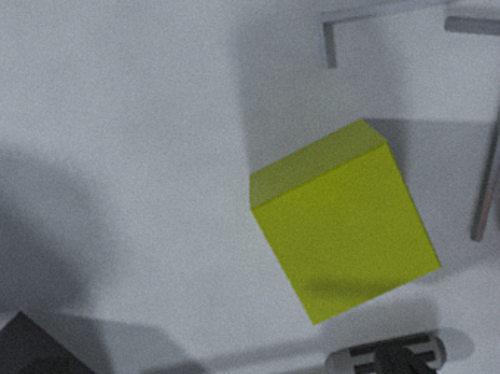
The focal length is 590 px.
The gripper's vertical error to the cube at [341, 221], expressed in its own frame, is 1.5cm up.
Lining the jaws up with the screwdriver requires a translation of 3.5cm to the right and 5.1cm down.
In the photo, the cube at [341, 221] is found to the right of the gripper.
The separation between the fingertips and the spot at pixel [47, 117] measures 11.6cm.
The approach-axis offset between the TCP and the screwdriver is 8.2cm.
